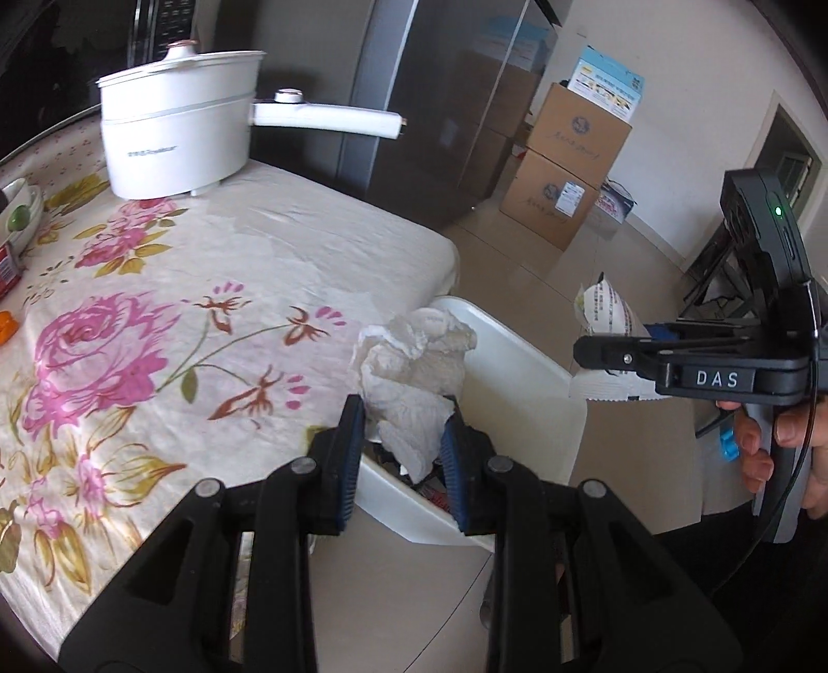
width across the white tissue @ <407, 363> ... 3.8 cm.
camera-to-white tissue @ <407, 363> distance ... 11.6 cm.
